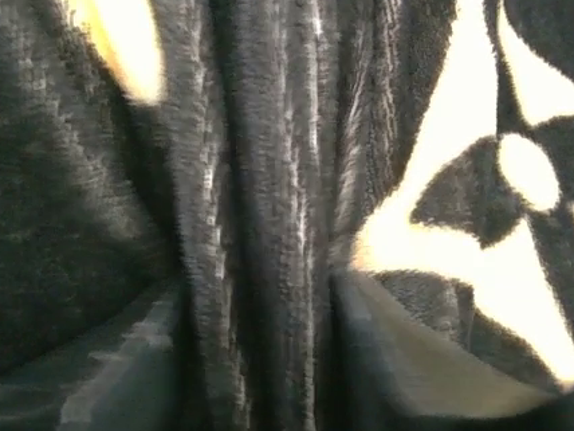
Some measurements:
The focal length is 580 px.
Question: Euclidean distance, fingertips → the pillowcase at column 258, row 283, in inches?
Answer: Roughly 1.8 in

